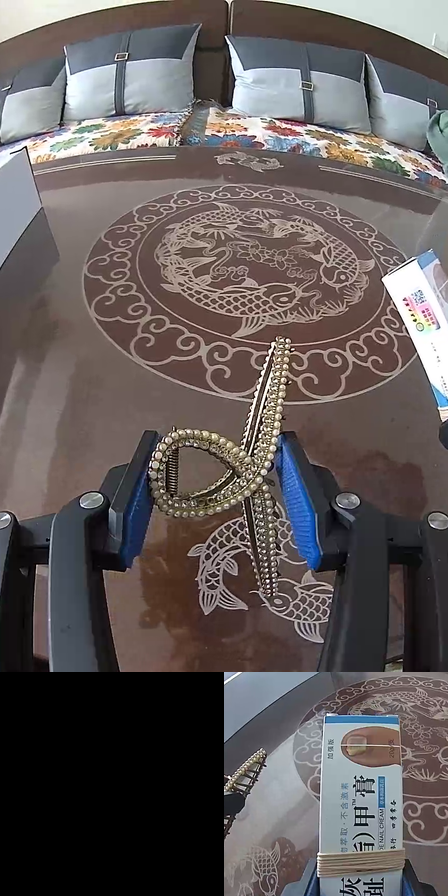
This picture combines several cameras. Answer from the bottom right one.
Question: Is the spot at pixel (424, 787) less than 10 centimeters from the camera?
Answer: Nope.

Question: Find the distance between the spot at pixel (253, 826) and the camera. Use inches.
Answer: Estimated at 9.5 inches.

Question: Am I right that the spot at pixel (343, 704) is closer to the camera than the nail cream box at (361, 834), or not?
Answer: Nope.

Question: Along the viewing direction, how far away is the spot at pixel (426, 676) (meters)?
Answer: It's roughly 0.374 meters from the lens.

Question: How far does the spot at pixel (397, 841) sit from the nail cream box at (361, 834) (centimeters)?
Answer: ~1.8 centimeters

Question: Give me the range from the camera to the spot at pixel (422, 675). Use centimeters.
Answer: It's about 37.9 centimeters away.

